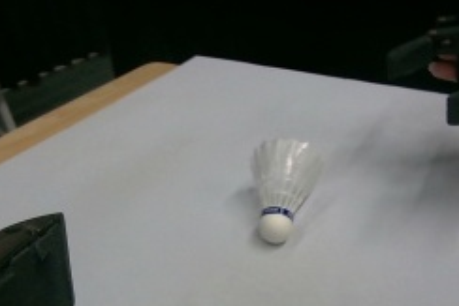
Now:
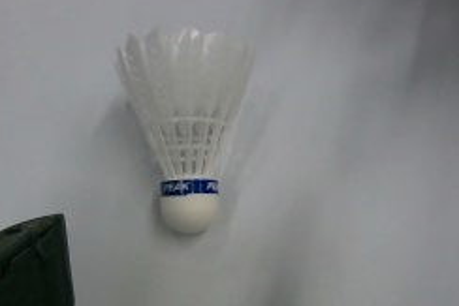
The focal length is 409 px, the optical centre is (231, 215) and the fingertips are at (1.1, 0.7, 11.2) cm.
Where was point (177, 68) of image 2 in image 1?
[284, 154]
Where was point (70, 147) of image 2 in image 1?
[212, 202]
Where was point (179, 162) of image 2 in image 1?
[275, 200]
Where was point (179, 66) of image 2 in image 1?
[285, 153]
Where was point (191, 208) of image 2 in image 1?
[277, 223]
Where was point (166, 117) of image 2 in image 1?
[272, 176]
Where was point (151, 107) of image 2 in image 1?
[265, 173]
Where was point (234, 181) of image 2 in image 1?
[303, 230]
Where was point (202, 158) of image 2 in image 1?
[287, 201]
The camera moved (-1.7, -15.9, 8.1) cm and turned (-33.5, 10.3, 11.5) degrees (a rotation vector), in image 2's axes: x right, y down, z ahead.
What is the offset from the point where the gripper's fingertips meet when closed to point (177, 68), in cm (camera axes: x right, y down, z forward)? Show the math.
Match in image 1: (284, 154)
Lens distortion: small
Corrected for the turn = (284, 154) rotated by (33.5, -10.3, -11.5) degrees = (166, -156)
Disparity in y = -156 - 68 = -224 px
Pixels from centre = -156 - 215 = -371 px
Depth = (focal length * move down - pixels from centre * move ahead) / disparity = (409 * (-15.9) - (-371) * 8.1) / (-224) = (-6503.1 - (-3005.1)) / (-224) = -3498 / (-224) = 15.6 cm
Right of the camera = (x - centre x) * depth / focal length = (177 - 231) * 15.6 / 409 = -2.1 cm
Down from the camera = (y - centre y) * depth / focal length = (68 - 215) * 15.6 / 409 = -5.6 cm
Offset = (right, down, depth) - fingertips = (-2.1, -5.6, 15.6) - (1.1, 0.7, 11.2) = (-3.2, -6.3, 4.4) cm
Between the fingers? no
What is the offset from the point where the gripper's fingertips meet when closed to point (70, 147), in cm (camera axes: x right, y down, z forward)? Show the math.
Match in image 1: (212, 202)
Lens distortion: small
Corrected for the turn = (212, 202) rotated by (33.5, -10.3, -11.5) degrees = (91, -64)
Disparity in y = -64 - 147 = -211 px
Pixels from centre = -64 - 215 = -279 px
Depth = (focal length * move down - pixels from centre * move ahead) / disparity = (409 * (-15.9) - (-279) * 8.1) / (-211) = (-6503.1 - (-2259.9)) / (-211) = -4243.2 / (-211) = 20.1 cm
Right of the camera = (x - centre x) * depth / focal length = (70 - 231) * 20.1 / 409 = -7.9 cm
Down from the camera = (y - centre y) * depth / focal length = (147 - 215) * 20.1 / 409 = -3.3 cm
Offset = (right, down, depth) - fingertips = (-7.9, -3.3, 20.1) - (1.1, 0.7, 11.2) = (-9.0, -4.0, 8.9) cm
Between the fingers? no
